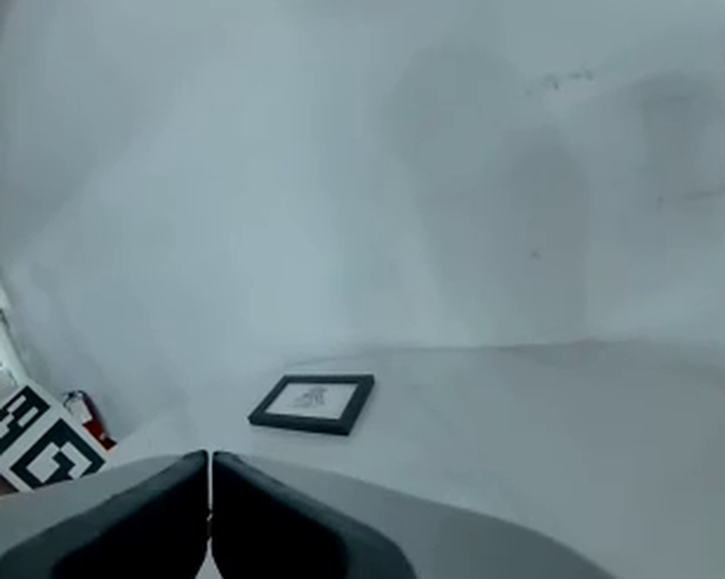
Check: point (24, 147) nearer than 160cm to camera? Yes
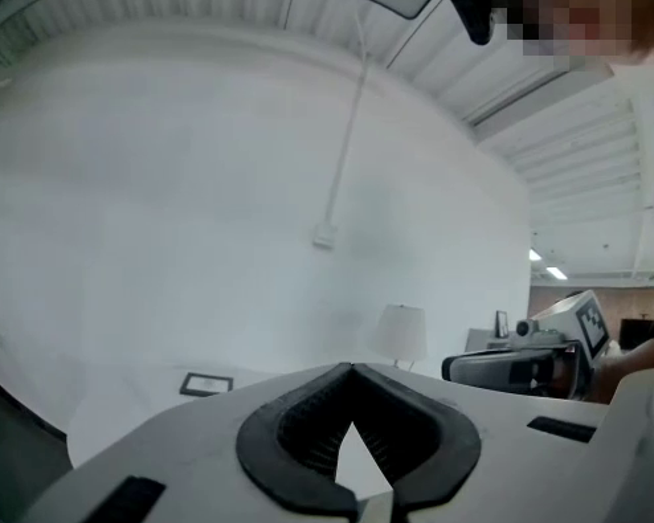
Check: point (516, 179) nearer than 64cm to camera? No
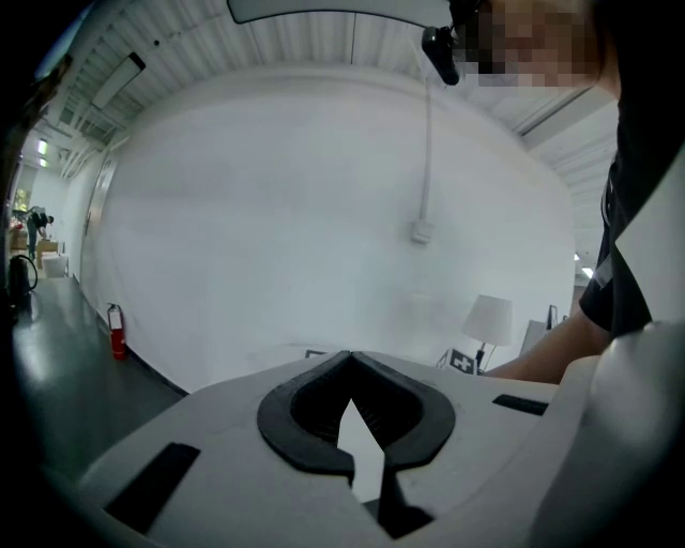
Check: point (303, 313) nearer than 100cm to camera? Yes
